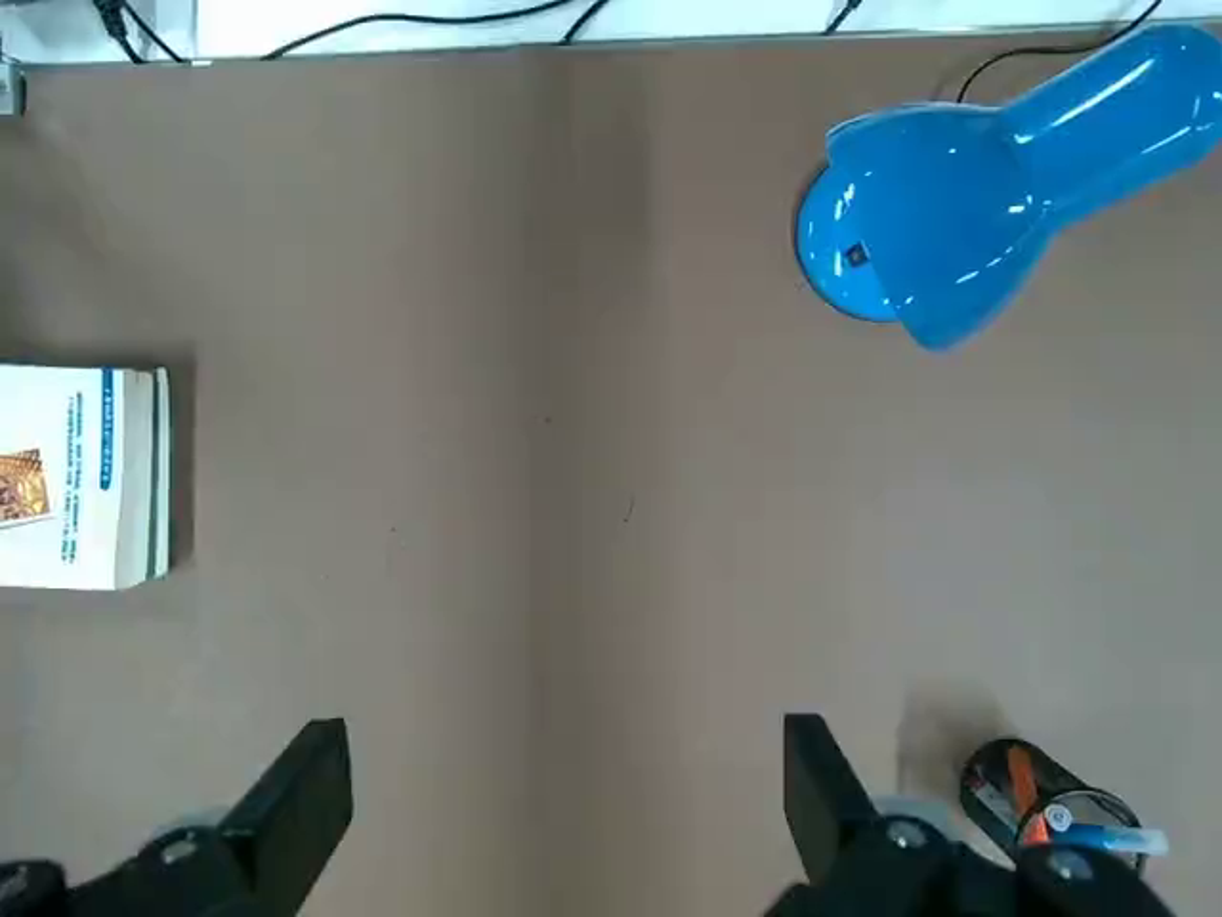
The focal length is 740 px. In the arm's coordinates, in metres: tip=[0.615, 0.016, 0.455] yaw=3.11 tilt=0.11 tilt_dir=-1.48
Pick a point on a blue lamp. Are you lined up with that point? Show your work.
Blue lamp: pixel (936, 205)
Where the gripper would land: (613, 526)
Gap right in the image ≈ 0.130 m
Gap up in the image ≈ 0.152 m
Image right, in the arm's axes = (cos(yaw), sin(yaw)) = (cos(3.11), sin(3.11)) = (-1.000, 0.032)
Image up, in the arm's axes = (-sin(yaw), cos(yaw)) = (-0.032, -1.000)
Move = gap right × image right + gap up × image up = 0.130 × (-1.000, 0.032) + 0.152 × (-0.032, -1.000) = (-0.135, -0.148) m
Goal = tip + move = (0.615, 0.016) + (-0.135, -0.148) = (0.480, -0.132) m
Distance to move = √((-0.135)² + (-0.148)²) = 0.200 m
Lined up (within 0.02 m)? 0.200 ≥ 0.02, so no
